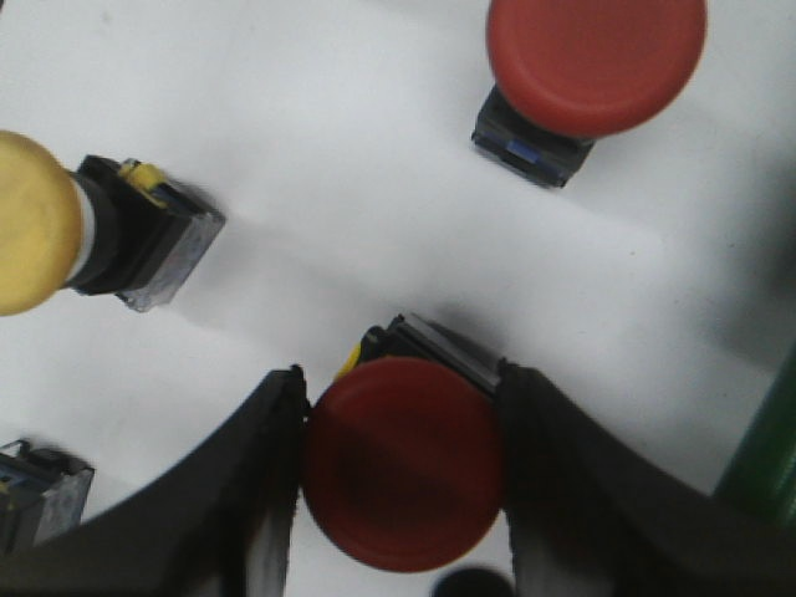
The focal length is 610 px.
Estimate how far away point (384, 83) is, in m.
0.190
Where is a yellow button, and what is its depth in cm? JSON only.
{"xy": [40, 204], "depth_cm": 12.3}
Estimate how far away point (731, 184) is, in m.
0.180
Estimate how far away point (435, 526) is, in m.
0.113
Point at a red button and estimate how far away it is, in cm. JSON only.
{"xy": [404, 453], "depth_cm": 11.4}
